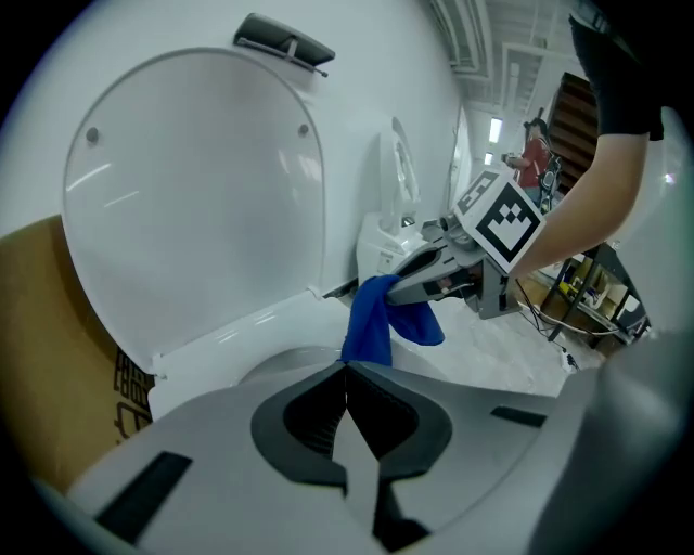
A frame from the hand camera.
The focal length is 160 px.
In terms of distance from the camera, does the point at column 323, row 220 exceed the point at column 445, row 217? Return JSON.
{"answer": true}
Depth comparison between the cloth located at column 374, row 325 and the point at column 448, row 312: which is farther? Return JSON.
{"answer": "point at column 448, row 312"}
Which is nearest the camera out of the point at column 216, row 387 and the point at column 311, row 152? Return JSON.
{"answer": "point at column 216, row 387"}
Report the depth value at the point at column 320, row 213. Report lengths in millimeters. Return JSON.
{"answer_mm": 284}
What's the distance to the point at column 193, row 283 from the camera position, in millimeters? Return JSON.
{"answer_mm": 170}
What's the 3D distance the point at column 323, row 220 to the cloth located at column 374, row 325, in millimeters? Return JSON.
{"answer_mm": 215}
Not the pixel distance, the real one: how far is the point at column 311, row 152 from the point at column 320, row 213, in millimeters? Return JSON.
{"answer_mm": 106}
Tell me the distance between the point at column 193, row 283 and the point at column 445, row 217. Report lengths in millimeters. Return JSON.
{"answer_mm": 325}
